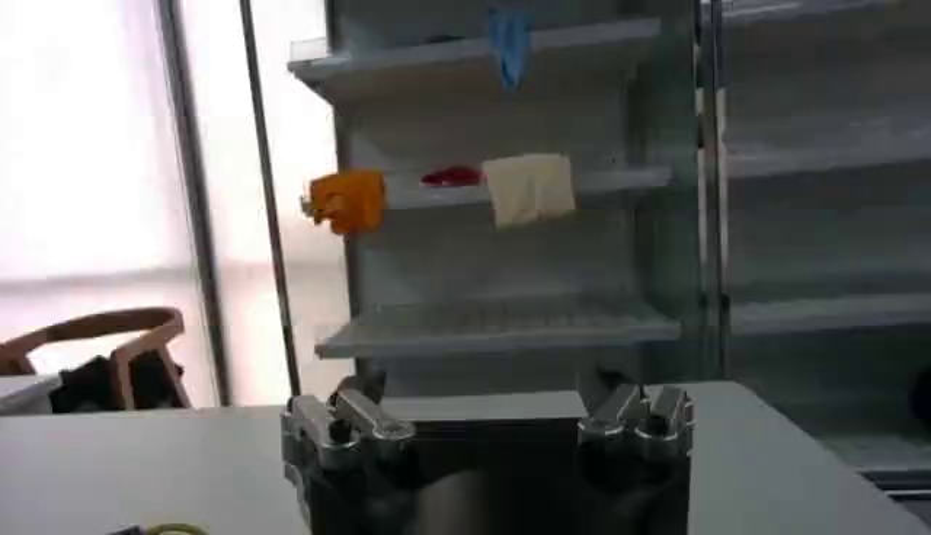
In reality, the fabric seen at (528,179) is 7.4 inches wide.
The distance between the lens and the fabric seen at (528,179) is 43.9 inches.
